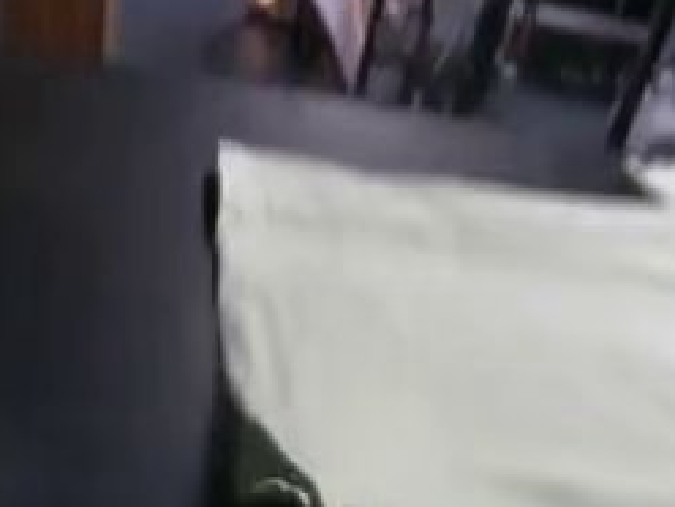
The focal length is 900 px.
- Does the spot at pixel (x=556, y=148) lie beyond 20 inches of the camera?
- yep
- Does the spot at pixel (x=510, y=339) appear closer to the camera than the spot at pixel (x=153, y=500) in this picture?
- nope
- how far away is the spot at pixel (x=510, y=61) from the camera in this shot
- roughly 161.2 inches
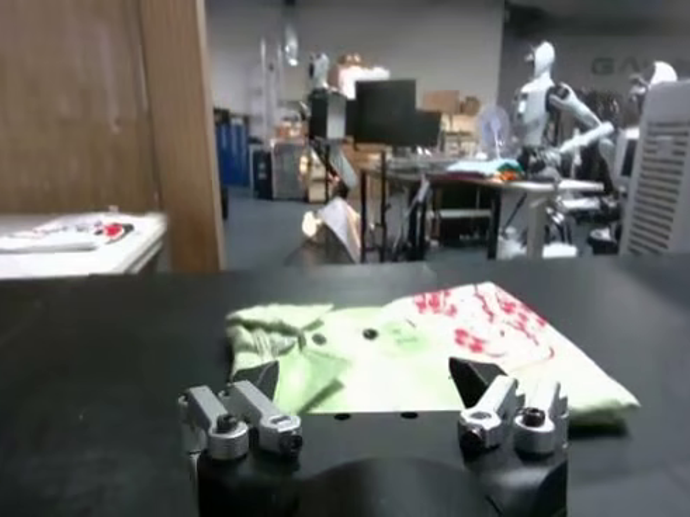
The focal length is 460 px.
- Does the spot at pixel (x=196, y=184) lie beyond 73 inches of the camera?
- nope
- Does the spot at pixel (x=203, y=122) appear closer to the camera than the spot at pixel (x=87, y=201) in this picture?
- yep
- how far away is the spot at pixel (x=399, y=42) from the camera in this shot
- roughly 288.4 inches
